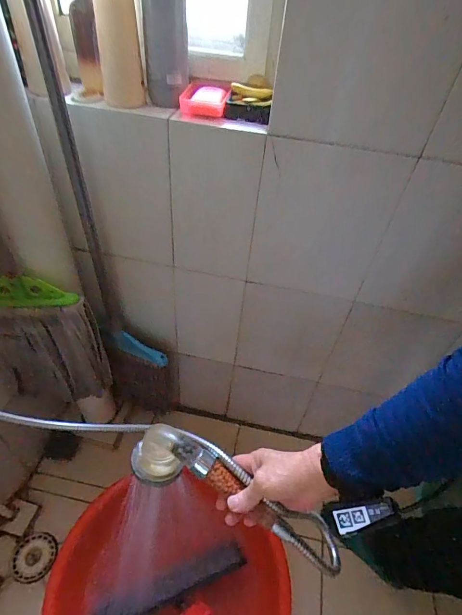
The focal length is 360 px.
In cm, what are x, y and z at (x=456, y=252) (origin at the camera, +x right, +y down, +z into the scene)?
(42.5, -10.3, 68.1)

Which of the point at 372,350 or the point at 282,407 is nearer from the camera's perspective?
the point at 372,350

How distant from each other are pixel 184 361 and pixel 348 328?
0.467m

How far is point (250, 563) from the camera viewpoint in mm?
883

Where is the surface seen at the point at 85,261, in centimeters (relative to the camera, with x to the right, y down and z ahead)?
(-33.0, -10.5, 82.1)

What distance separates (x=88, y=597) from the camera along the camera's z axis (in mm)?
789

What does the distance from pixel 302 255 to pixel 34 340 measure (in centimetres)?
59.6

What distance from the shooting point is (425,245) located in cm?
68.2

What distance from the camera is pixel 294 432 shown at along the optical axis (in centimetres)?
120.1

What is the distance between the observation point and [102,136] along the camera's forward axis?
63.1 centimetres

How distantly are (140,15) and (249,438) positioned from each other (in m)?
1.132

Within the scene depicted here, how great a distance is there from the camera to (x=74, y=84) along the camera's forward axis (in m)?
0.673

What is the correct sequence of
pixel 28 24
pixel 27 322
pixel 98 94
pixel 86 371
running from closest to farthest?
pixel 28 24 → pixel 98 94 → pixel 27 322 → pixel 86 371

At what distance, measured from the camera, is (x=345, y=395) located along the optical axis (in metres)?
1.023

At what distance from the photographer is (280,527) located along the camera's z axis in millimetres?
471

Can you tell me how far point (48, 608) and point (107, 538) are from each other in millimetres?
158

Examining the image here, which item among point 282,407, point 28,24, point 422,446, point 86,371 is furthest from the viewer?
point 282,407

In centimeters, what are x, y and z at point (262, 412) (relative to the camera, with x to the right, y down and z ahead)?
(10.2, 34.3, 117.6)

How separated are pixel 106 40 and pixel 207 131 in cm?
21.4

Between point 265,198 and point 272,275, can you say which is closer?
point 265,198

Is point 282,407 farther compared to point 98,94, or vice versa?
point 282,407

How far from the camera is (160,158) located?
25.98 inches

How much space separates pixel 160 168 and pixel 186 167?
0.048m
